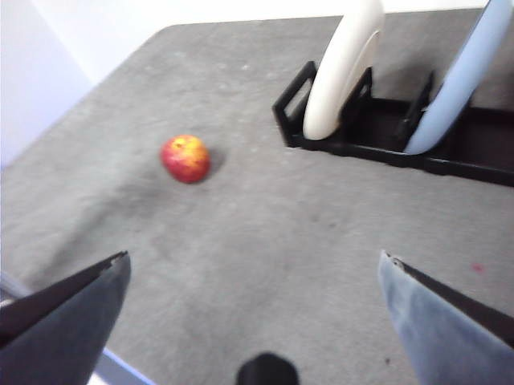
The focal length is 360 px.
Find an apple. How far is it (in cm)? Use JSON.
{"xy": [185, 156], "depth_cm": 54.4}
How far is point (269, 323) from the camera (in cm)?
39.7
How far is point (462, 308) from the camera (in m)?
0.09
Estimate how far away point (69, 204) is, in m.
0.65
